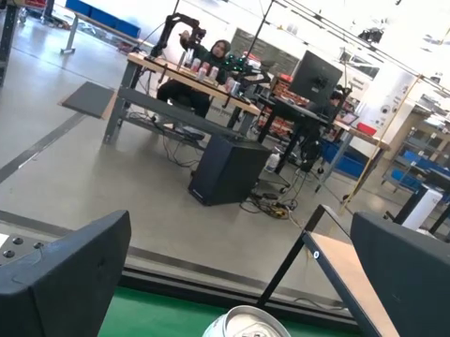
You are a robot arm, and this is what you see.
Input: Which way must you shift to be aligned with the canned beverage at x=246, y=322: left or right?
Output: right
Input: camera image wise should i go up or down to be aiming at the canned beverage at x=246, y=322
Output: down
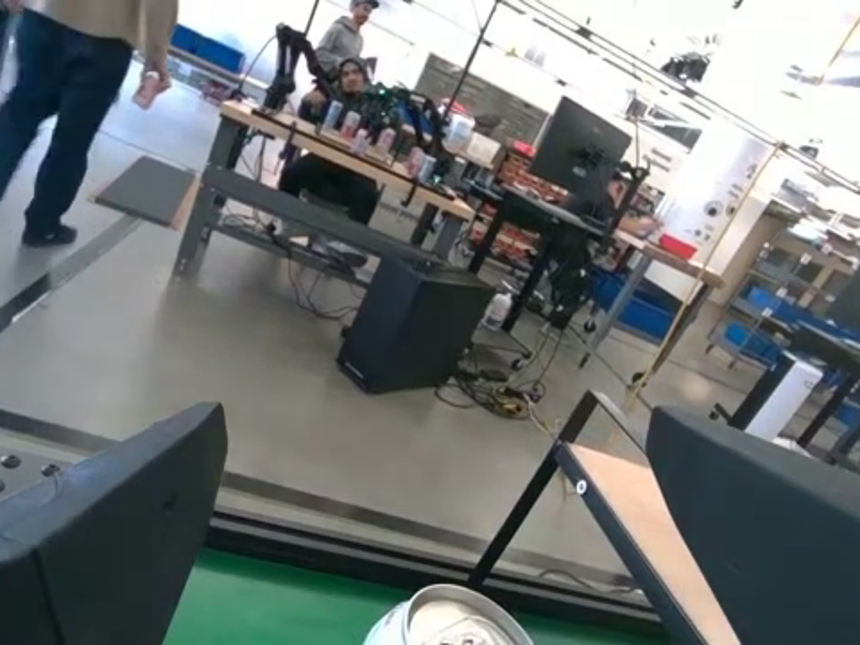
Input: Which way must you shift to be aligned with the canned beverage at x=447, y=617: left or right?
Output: right
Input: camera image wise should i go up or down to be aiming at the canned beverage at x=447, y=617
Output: down
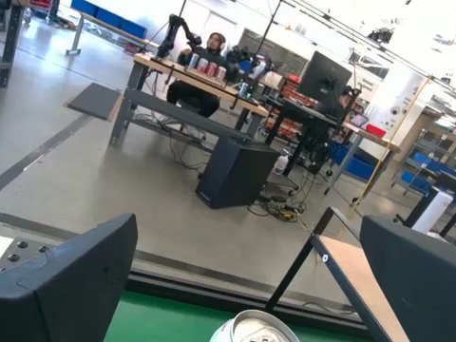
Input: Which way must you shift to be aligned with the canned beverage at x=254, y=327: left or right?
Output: right
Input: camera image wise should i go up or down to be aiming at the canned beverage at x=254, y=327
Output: down
